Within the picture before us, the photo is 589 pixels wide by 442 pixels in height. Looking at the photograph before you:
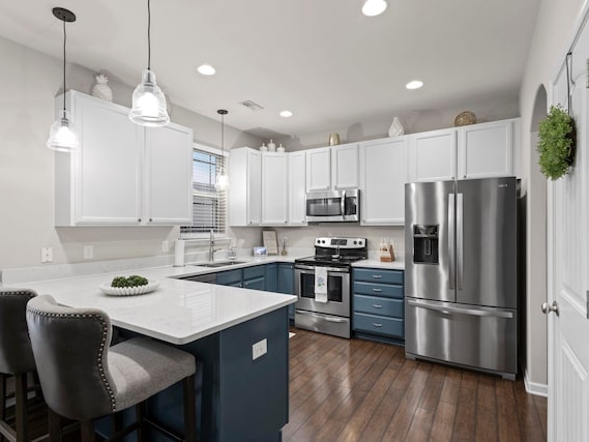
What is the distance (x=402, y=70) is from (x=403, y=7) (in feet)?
3.07

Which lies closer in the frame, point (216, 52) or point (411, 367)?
point (216, 52)

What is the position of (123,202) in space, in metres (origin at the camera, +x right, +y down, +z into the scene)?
(-1.53, -0.17, 2.87)

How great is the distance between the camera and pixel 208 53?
8.70 ft

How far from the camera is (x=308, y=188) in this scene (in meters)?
4.67

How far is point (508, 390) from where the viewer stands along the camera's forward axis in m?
2.74

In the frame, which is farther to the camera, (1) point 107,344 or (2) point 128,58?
(2) point 128,58

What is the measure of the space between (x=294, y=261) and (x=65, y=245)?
2570 mm

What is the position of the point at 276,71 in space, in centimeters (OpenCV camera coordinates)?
(-17, -138, 301)

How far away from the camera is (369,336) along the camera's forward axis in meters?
3.89

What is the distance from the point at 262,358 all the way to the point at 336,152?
3.23 metres

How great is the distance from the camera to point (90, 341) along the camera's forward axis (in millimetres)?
1147

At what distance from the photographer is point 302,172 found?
4730 mm

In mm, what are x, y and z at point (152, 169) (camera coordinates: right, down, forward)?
(-1383, -505, 3122)

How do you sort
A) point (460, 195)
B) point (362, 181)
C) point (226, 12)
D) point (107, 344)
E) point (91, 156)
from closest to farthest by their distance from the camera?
point (107, 344)
point (226, 12)
point (91, 156)
point (460, 195)
point (362, 181)

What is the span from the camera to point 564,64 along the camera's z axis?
4.86ft

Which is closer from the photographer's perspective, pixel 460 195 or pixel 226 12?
pixel 226 12

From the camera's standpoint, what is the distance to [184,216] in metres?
3.45

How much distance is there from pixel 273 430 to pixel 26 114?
2.89 meters

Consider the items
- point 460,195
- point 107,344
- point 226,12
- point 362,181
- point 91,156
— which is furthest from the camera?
point 362,181

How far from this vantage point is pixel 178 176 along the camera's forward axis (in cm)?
339

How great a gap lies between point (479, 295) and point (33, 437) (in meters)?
3.53

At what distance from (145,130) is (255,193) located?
6.22 feet
